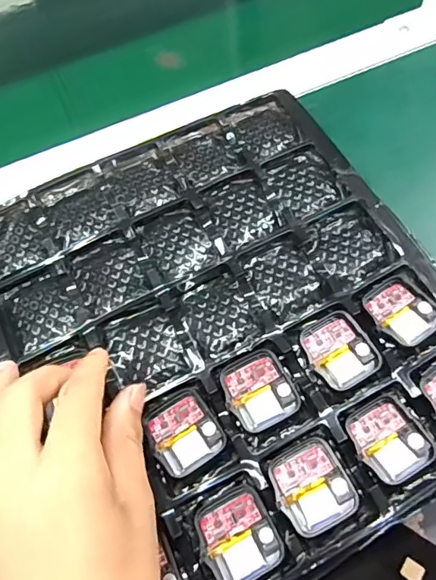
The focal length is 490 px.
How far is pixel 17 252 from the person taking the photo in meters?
0.34

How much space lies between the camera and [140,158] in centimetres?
36.4

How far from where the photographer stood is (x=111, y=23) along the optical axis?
0.99m

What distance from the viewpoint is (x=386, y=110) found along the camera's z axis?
42.1cm

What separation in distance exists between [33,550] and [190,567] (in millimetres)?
97

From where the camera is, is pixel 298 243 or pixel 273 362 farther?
pixel 298 243

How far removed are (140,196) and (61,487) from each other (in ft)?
0.68

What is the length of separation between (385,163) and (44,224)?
274mm

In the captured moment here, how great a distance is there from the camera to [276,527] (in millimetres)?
256

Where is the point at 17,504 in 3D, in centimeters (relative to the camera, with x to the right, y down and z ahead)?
(-7.6, 8.2, 19.3)

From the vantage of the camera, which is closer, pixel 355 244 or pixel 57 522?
pixel 57 522

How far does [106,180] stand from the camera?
1.168 feet

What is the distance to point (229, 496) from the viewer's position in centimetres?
26.9

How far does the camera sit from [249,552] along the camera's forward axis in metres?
0.25

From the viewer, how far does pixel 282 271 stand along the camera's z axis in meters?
0.32

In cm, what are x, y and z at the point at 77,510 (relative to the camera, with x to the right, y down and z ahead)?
(-5.4, 8.5, 19.5)

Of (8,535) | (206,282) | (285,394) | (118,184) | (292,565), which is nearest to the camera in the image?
(8,535)

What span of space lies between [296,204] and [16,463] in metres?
0.23

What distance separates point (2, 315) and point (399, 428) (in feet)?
0.82

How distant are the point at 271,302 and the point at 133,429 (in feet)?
0.38

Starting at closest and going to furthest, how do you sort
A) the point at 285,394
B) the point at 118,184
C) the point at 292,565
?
the point at 292,565 → the point at 285,394 → the point at 118,184

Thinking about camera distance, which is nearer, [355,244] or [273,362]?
[273,362]

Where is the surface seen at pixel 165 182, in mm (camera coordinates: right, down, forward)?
(-37, -77, 351)
